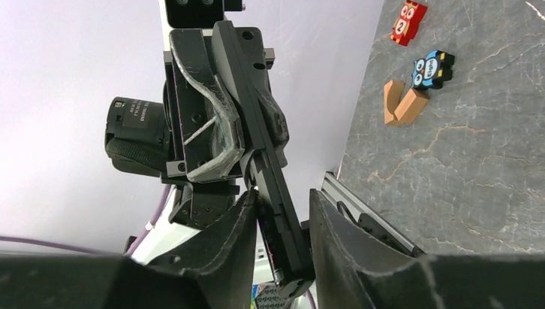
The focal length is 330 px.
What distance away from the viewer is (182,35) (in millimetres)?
214

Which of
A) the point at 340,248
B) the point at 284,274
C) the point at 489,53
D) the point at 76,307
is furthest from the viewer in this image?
the point at 489,53

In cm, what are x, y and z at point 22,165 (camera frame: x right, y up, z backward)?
(-49.8, -2.3, -66.2)

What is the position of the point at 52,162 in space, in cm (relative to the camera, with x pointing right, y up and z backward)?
(-44.5, -1.5, -67.1)

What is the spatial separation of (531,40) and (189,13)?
0.36 meters

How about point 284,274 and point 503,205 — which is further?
point 503,205

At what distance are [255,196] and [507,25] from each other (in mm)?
416

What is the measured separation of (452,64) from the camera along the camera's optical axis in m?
0.45

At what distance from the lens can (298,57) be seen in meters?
0.71

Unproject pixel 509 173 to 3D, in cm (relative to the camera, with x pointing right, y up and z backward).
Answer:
(26.1, -2.1, -34.4)

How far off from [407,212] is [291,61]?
39.9cm

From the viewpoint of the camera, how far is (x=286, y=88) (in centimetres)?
72.1

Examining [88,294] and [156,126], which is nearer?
[88,294]

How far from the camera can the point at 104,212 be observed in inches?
28.33

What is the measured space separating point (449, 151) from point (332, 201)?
344 millimetres

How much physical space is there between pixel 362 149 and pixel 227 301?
62.5 cm

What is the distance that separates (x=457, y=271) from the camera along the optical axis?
32 mm

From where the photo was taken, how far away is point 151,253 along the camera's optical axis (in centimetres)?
41.6

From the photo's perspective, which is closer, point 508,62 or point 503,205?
point 503,205

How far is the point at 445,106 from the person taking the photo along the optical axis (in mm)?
454

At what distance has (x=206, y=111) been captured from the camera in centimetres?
21.0

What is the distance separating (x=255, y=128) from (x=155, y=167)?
0.18 m

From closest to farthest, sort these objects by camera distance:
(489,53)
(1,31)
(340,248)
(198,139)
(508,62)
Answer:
1. (340,248)
2. (198,139)
3. (508,62)
4. (489,53)
5. (1,31)
